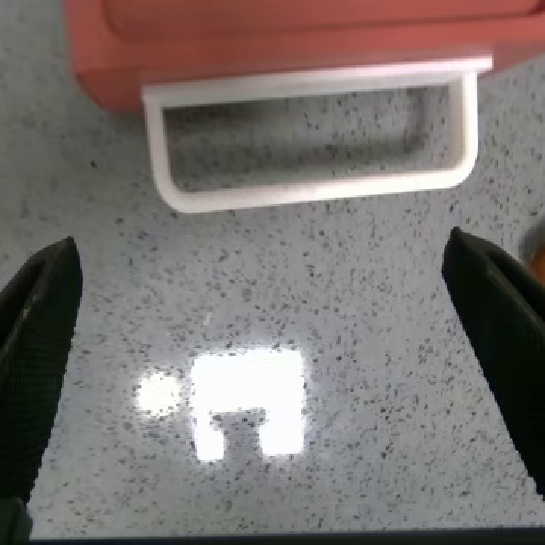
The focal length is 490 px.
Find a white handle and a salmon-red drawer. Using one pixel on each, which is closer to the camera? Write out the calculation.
White handle: pixel (451, 73), depth ≈ 21.0 cm
Salmon-red drawer: pixel (141, 40), depth ≈ 17.2 cm
Depths: 17.2 < 21.0
Answer: salmon-red drawer
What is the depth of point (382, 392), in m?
0.28
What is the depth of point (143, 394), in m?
0.27
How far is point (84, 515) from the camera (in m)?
0.27
